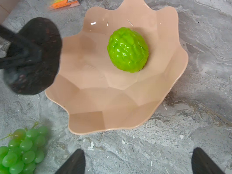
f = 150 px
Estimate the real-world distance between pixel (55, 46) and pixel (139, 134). ~17.5 cm
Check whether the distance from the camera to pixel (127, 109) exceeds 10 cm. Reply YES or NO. YES.
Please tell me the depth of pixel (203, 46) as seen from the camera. Roughly 25.0 cm from the viewpoint.
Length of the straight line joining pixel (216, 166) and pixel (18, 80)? They're about 19.5 cm apart.
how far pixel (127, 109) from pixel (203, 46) roughly 17.9 cm
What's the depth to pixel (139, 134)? Looks like 25.2 cm.
